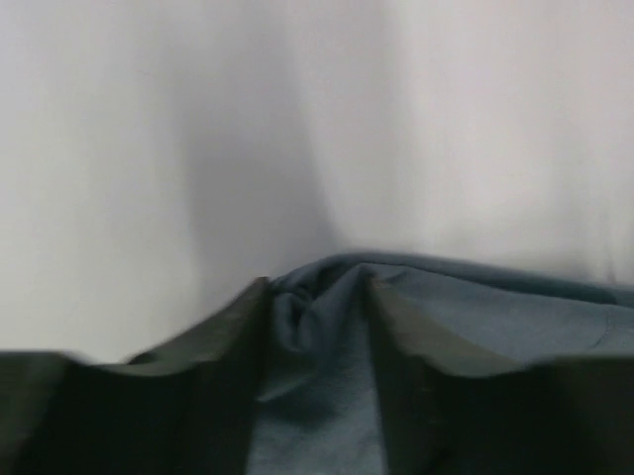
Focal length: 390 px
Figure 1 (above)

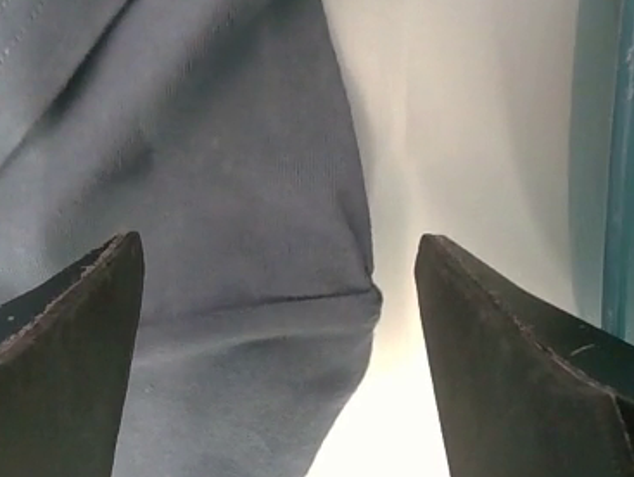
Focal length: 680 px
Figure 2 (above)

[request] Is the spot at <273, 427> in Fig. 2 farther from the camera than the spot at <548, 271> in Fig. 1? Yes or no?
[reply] yes
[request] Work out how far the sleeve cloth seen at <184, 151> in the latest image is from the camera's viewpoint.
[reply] about 17.3 cm
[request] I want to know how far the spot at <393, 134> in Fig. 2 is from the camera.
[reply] about 18.8 cm
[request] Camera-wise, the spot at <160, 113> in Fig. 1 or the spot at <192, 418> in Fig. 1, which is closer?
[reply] the spot at <192, 418> in Fig. 1
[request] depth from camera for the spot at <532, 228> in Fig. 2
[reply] about 19.1 cm
